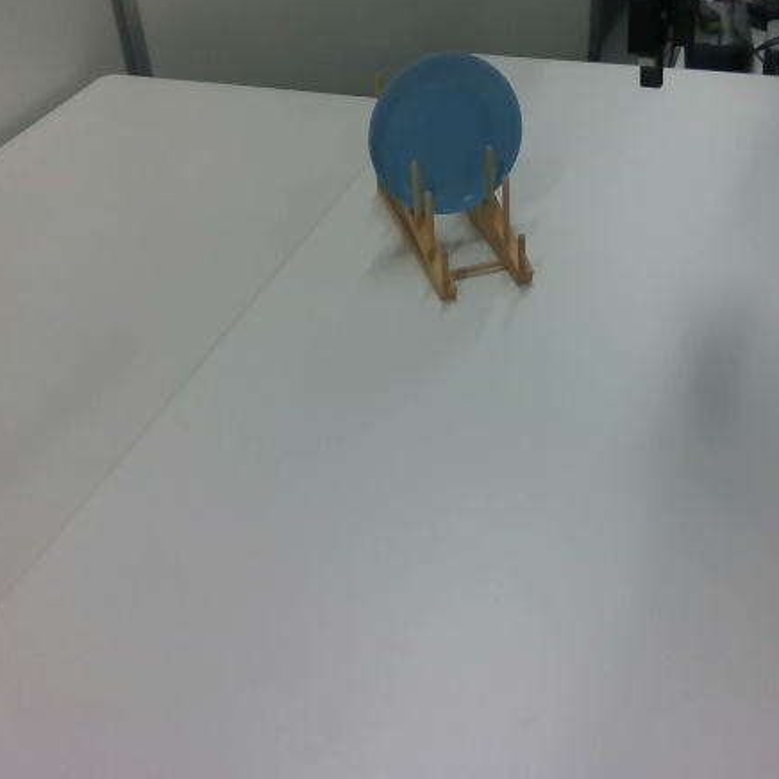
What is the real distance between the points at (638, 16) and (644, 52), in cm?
3.4
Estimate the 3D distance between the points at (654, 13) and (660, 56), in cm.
5.6
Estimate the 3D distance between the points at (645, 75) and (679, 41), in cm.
10.1
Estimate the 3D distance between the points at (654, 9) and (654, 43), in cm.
3.2
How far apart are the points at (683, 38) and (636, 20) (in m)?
0.134
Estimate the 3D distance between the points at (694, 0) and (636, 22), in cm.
10.8
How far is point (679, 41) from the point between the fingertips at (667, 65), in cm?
4.5
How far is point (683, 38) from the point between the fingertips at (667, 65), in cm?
4.5
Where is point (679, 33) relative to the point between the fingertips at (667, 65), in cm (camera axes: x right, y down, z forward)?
1.8, -3.8, 1.9
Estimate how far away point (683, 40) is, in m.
1.132
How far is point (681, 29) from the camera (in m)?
1.126
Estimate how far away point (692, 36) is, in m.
1.124
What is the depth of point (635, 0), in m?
1.010
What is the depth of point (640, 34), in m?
1.051
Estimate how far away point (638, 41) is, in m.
1.051
